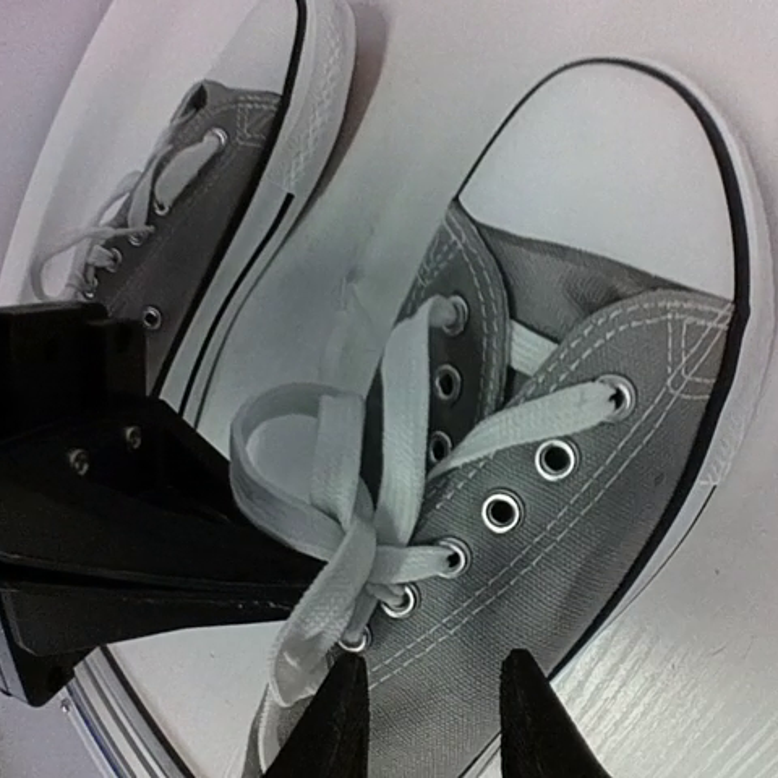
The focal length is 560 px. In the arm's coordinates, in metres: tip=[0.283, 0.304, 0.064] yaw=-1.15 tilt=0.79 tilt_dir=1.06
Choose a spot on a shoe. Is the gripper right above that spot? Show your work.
Shoe: pixel (642, 389)
Where the gripper would land: (501, 637)
Gap right in the image ≈ 0.031 m
Gap up in the image ≈ 0.052 m
Image right, in the arm's axes = (cos(yaw), sin(yaw)) = (cos(-1.15), sin(-1.15)) = (0.408, -0.913)
Image up, in the arm's axes = (-sin(yaw), cos(yaw)) = (0.913, 0.408)
Move = gap right * image right + gap up * image up = 0.031 * (0.408, -0.913) + 0.052 * (0.913, 0.408) = (0.060, -0.007) m
New position = tip + move = (0.283, 0.304) + (0.060, -0.007) = (0.343, 0.297) m
Length of the move = sqrt(0.060^2 + (-0.007)^2) = 0.060 m
Lined up (within 0.02 m)? 0.060 >= 0.02, so no
